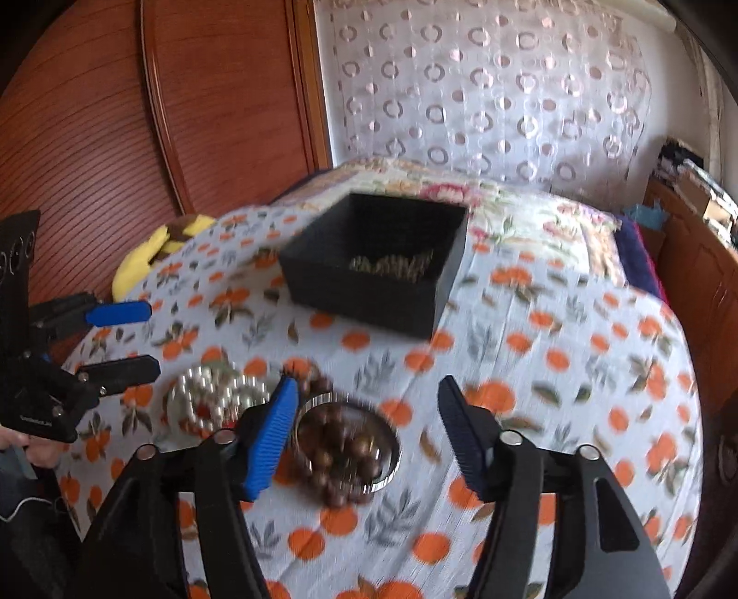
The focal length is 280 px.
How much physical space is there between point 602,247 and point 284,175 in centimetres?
133.9

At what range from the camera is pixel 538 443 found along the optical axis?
5.45 inches

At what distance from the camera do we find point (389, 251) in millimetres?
299

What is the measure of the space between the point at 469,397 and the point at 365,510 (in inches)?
3.76

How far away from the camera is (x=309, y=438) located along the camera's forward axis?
0.143 m

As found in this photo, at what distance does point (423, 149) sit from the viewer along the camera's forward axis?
1823 mm

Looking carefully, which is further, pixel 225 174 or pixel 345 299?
pixel 225 174

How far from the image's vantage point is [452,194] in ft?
3.417

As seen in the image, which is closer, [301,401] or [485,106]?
[301,401]

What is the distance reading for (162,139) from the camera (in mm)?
581

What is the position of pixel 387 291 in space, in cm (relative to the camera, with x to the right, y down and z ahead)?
(1.3, -1.3, 18.4)

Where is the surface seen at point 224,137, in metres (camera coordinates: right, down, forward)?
(-0.519, -0.628, 0.793)

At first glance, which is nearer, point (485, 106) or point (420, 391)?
point (420, 391)

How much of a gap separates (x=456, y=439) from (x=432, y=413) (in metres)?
0.081

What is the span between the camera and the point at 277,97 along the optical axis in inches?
36.09

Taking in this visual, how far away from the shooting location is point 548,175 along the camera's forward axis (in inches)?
59.13

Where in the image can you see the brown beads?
(343,449)

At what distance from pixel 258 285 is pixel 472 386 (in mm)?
221
